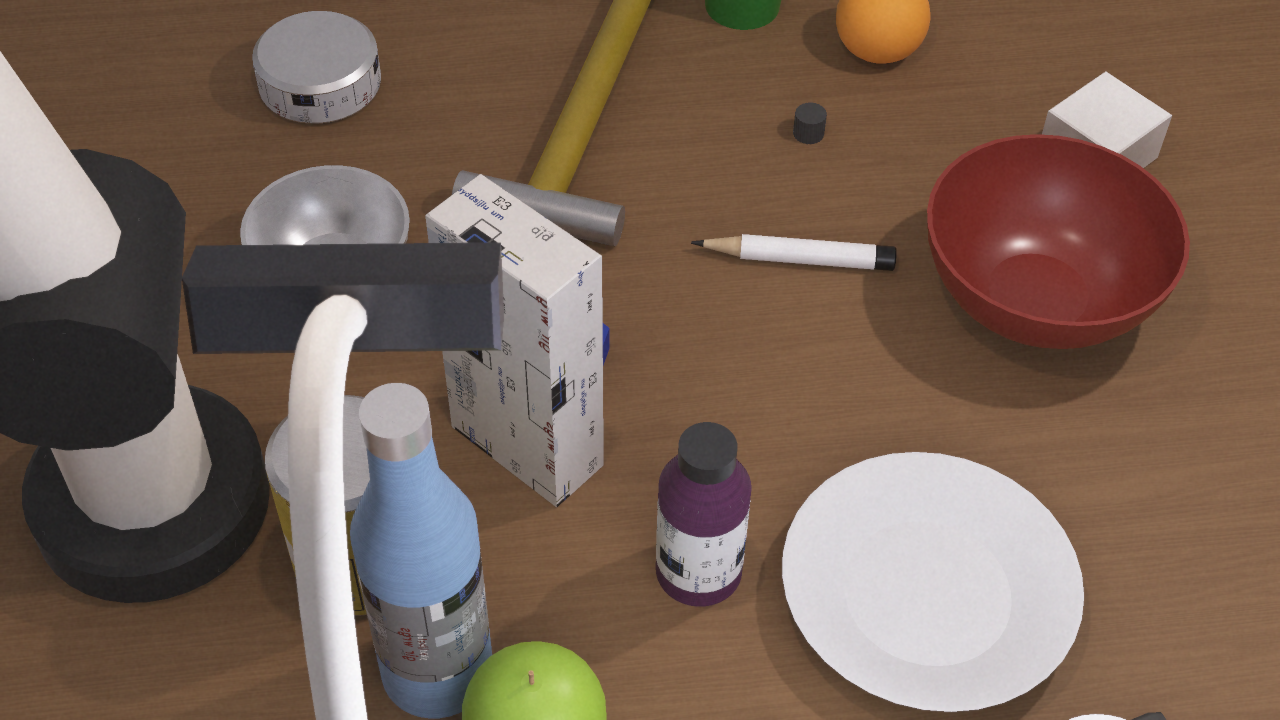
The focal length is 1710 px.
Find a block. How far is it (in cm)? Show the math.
Location: (1111, 119)
Endpoints: (1065, 100), (1165, 132)
Apparent span = sqrt((1165 - 1065)**2 + (132 - 100)**2) = 105 px
Real span ~ 6.9 cm
Distance = focal length * real span / apparent span = 1710 * 6.9 / 105 = 112.4 cm
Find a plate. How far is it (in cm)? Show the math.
Location: (933, 581)
Endpoints: (788, 533), (1077, 630)
Apparent span = sqrt((1077 - 788)**2 + (630 - 533)**2) = 305 px
Real span ~ 16.2 cm
Distance = focal length * real span / apparent span = 1710 * 16.2 / 305 = 90.8 cm
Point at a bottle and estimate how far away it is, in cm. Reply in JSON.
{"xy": [417, 560], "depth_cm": 78.6}
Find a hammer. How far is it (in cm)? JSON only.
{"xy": [578, 135], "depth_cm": 114.0}
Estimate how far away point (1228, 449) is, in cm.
101.4
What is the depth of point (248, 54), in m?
1.220
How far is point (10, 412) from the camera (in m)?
0.814
